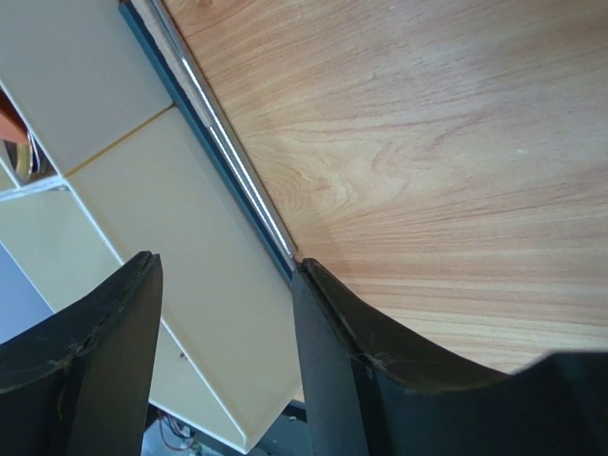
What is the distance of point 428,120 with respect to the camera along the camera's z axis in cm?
18.6

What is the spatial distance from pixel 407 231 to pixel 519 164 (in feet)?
0.192

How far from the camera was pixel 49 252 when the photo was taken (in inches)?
16.59

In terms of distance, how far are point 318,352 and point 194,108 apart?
0.175 meters

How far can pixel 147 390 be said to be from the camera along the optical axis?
0.128 metres

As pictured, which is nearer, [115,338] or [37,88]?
[115,338]

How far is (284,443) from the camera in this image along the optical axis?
46.6 centimetres

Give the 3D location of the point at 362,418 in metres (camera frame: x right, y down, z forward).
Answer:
(0.007, 0.025, 0.073)

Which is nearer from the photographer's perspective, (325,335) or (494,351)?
(325,335)

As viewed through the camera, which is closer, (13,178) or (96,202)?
(96,202)

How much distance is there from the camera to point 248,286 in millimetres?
288

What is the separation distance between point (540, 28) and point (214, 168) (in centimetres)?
16.9

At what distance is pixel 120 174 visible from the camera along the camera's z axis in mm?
239

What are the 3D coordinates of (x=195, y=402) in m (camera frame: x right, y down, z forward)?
(-0.068, 0.108, 0.336)

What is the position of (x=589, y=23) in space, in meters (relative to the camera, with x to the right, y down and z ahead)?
(0.069, -0.050, 0.141)

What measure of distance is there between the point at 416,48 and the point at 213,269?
150 mm

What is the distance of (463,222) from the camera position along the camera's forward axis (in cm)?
20.5

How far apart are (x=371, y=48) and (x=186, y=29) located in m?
0.092

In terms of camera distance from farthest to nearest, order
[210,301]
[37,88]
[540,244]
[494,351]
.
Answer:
[210,301], [494,351], [37,88], [540,244]

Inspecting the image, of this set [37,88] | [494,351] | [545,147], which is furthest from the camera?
[494,351]

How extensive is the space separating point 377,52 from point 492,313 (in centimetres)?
11.1

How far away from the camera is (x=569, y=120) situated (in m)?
0.159

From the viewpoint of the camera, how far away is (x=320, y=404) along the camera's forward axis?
10.5cm
